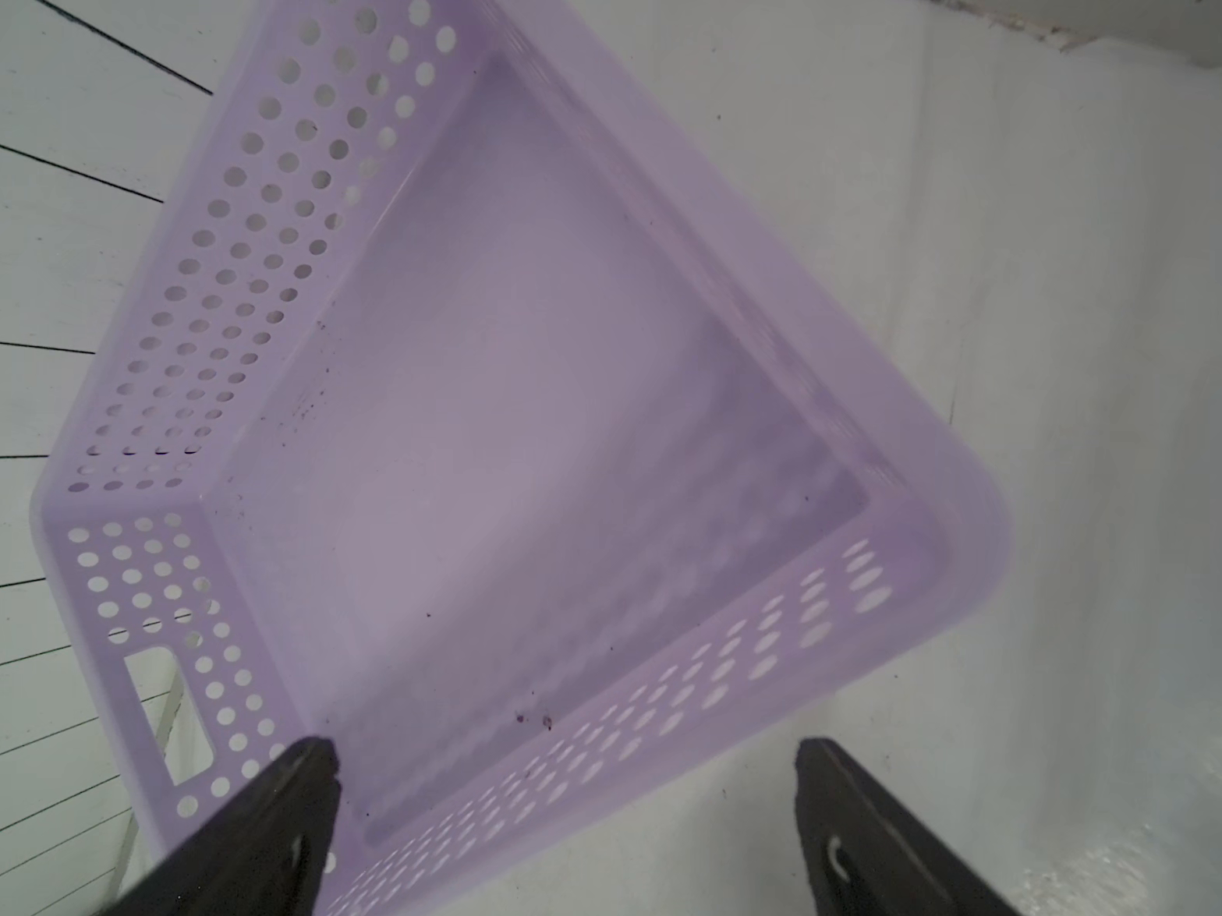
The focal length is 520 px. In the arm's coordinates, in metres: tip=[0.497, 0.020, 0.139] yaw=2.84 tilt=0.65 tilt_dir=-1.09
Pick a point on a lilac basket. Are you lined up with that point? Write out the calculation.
Lilac basket: pixel (510, 521)
Spot straight below the gripper: (712, 607)
Error right in the picture: about -0.088 m
Error up in the picture: about 0.025 m
Picture right, in the arm's axes = (cos(yaw), sin(yaw)) = (cos(2.84), sin(2.84)) = (-0.955, 0.297)
Picture up, in the arm's axes = (-sin(yaw), cos(yaw)) = (-0.297, -0.955)
Move = error right * picture right + error up * picture up = -0.088 * (-0.955, 0.297) + 0.025 * (-0.297, -0.955) = (0.077, -0.050) m
Goal = tip + move = (0.497, 0.020) + (0.077, -0.050) = (0.574, -0.030) m
Distance to move = sqrt(0.077^2 + (-0.050)^2) = 0.092 m
Lined up (within 0.02 m)? 0.092 >= 0.02, so no
